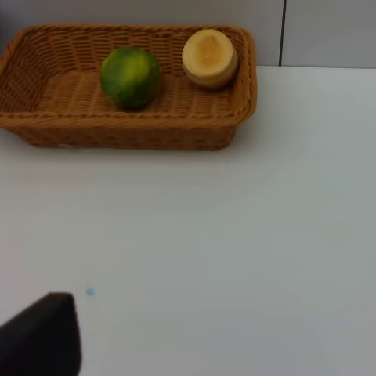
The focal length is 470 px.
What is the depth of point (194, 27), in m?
0.595
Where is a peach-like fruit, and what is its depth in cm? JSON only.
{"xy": [209, 57], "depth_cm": 56.4}
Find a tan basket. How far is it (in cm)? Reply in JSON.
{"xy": [126, 129], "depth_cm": 48.9}
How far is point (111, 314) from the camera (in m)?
0.399
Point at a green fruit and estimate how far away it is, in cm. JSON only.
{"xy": [131, 76], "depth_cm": 53.6}
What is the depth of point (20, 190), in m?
0.493
